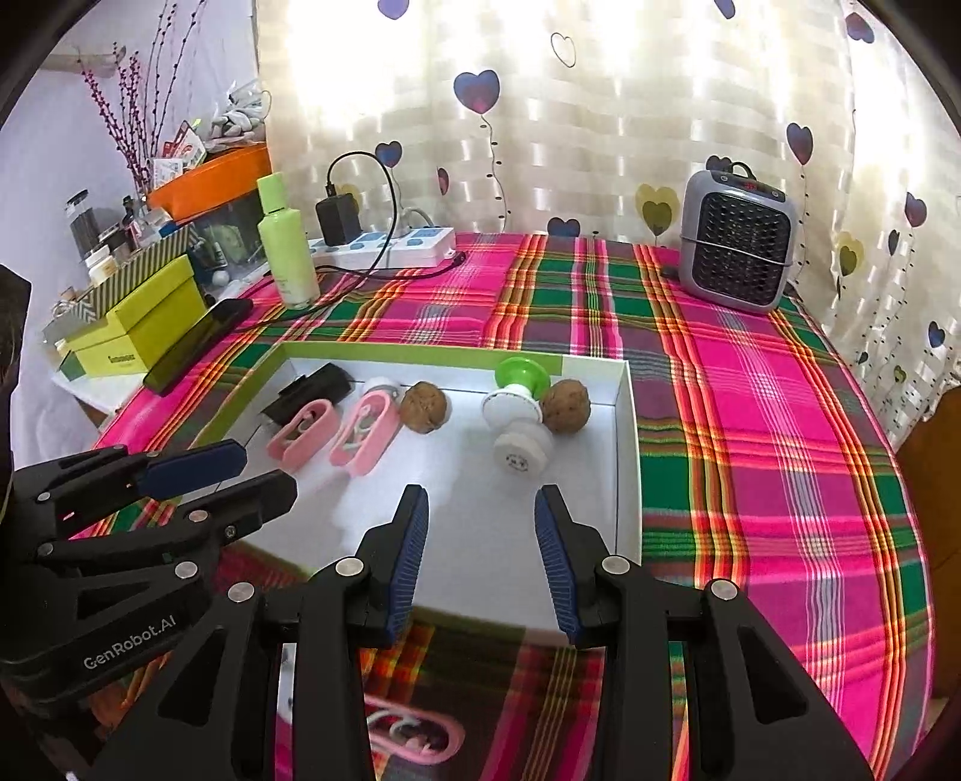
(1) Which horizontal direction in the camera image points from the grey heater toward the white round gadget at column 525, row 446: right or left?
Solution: left
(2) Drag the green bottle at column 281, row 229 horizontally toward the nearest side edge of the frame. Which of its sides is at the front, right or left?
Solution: left
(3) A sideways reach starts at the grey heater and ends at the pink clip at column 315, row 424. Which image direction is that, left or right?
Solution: left
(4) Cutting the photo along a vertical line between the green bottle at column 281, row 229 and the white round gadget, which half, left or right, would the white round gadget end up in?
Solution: right
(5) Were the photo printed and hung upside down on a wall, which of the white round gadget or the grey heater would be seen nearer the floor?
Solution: the grey heater
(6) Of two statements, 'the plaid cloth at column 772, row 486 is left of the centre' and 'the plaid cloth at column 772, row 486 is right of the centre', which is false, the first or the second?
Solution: the first
